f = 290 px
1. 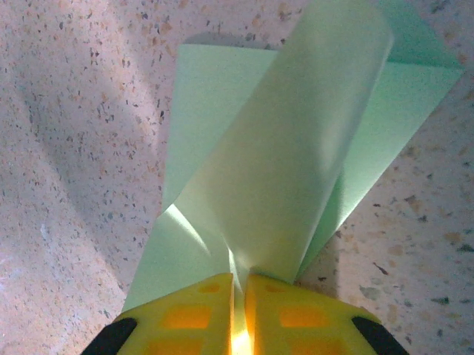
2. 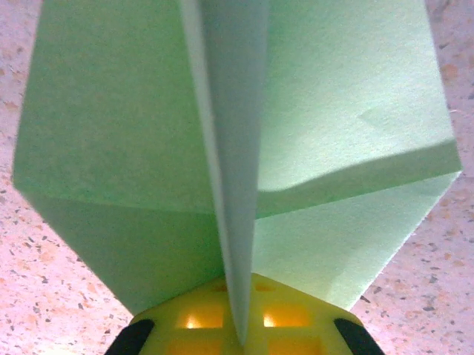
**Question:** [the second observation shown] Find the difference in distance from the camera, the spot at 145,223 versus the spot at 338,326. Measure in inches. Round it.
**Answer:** ~1 inch.

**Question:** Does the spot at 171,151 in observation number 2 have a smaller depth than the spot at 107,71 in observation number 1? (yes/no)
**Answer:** Yes.

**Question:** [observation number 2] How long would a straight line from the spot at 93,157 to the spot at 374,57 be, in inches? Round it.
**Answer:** ~3 inches.

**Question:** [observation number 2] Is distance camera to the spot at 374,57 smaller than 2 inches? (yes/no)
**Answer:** No.

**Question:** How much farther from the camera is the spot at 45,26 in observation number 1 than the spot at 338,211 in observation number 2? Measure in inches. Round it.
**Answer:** 2 inches.

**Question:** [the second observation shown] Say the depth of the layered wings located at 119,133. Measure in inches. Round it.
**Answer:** ~3 inches.

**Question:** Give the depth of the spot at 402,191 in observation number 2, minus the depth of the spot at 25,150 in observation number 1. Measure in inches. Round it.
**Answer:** -4 inches.

